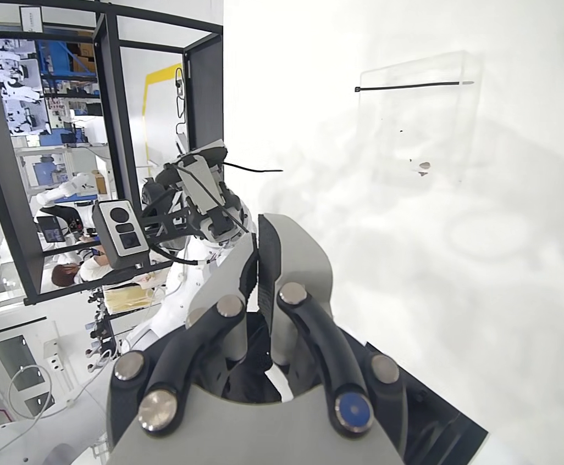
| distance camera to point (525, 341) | 24 centimeters |
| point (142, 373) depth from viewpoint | 7 centimeters |
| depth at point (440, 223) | 27 centimeters |
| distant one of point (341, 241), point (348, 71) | point (341, 241) |
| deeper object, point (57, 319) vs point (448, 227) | point (57, 319) |
